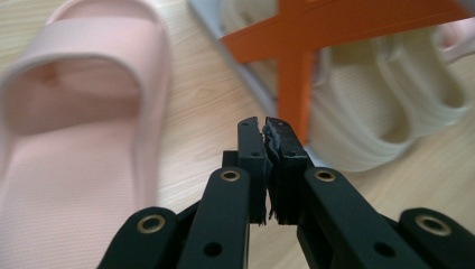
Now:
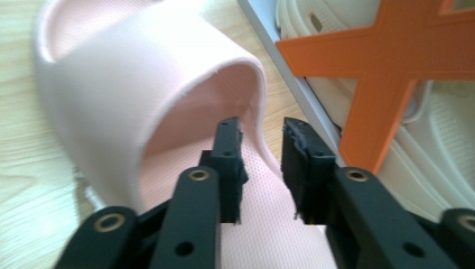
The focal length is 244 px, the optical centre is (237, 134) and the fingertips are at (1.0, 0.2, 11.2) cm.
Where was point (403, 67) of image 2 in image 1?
[300, 42]
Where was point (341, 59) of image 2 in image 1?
[264, 44]
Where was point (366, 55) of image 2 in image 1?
[278, 37]
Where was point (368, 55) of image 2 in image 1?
[278, 37]
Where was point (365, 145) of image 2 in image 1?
[292, 108]
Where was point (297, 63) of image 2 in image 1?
[238, 53]
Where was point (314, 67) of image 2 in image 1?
[249, 54]
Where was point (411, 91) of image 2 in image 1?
[311, 60]
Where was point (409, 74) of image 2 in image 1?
[303, 47]
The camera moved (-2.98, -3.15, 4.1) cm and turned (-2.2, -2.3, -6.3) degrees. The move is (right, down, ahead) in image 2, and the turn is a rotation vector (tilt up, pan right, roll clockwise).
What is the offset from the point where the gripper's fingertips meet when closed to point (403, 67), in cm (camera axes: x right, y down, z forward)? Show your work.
In image 1: (300, 42)
Lens distortion: small
With the camera's turn undone = (300, 42) rotated by (2.2, 2.3, 6.3) degrees = (322, 38)
Disparity in x = 322 - 403 = -81 px
Pixels from centre = 322 - 237 = 85 px
Depth = (focal length * move right - pixels from centre * move ahead) / disparity = (244 * (-2.98) - 85 * 4.1) / (-81) = (-727.12 - 348.5) / (-81) = -1075.62 / (-81) = 13.3 cm
Right of the camera: about 9.2 cm
Down from the camera: about -3.7 cm
Offset = (right, down, depth) - fingertips = (9.2, -3.7, 13.3) - (1.0, 0.2, 11.2) = (8.2, -3.9, 2.1) cm
Between the fingers? no
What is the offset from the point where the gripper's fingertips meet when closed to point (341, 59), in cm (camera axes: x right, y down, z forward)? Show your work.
In image 1: (264, 44)
Lens distortion: small
With the camera's turn undone = (264, 44) rotated by (2.2, 2.3, 6.3) degrees = (285, 37)
Disparity in x = 285 - 341 = -56 px
Pixels from centre = 285 - 237 = 48 px
Depth = (focal length * move right - pixels from centre * move ahead) / disparity = (244 * (-2.98) - 48 * 4.1) / (-56) = (-727.12 - 196.8) / (-56) = -923.92 / (-56) = 16.5 cm
Right of the camera = (x - centre x) * depth / focal length = (341 - 237) * 16.5 / 244 = 7.0 cm
Down from the camera = (y - centre y) * depth / focal length = (59 - 134) * 16.5 / 244 = -5.1 cm
Offset = (right, down, depth) - fingertips = (7.0, -5.1, 16.5) - (1.0, 0.2, 11.2) = (6.0, -5.3, 5.3) cm
Between the fingers? no
